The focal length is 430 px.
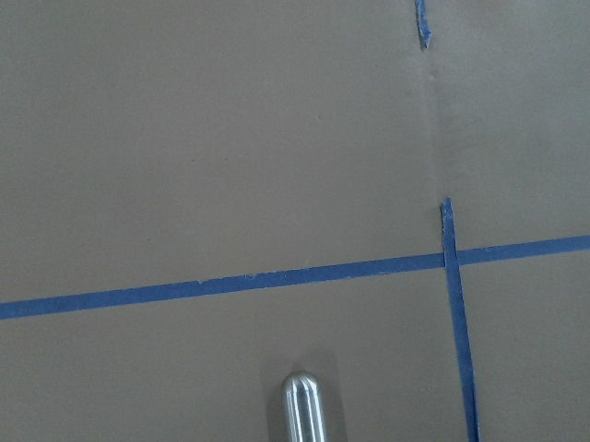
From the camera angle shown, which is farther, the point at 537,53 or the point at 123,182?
the point at 537,53

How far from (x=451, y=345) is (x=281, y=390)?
0.116m

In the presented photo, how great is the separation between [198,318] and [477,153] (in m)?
0.219

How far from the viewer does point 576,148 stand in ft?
1.002

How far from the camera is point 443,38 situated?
30.3cm

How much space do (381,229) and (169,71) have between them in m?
0.176

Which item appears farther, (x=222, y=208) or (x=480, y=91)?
(x=480, y=91)

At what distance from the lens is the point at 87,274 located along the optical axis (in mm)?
269

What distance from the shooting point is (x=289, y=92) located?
0.950 feet

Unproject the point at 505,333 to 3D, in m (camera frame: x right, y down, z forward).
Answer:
(0.142, 0.075, 0.290)

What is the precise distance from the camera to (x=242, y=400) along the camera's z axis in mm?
271

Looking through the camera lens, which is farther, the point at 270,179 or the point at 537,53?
the point at 537,53

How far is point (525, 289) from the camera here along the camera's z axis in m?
0.294

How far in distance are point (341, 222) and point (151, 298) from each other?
0.432 ft

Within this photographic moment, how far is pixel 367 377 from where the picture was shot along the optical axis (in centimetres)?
27.9

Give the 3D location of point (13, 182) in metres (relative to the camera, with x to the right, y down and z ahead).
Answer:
(-0.177, -0.026, 0.269)

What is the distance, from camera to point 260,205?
28.2cm

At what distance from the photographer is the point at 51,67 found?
27.7cm

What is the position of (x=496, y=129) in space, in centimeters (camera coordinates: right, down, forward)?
(14.1, -6.6, 30.1)

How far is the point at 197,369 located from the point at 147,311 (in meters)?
0.048

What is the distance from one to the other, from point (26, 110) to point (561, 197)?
14.36 inches
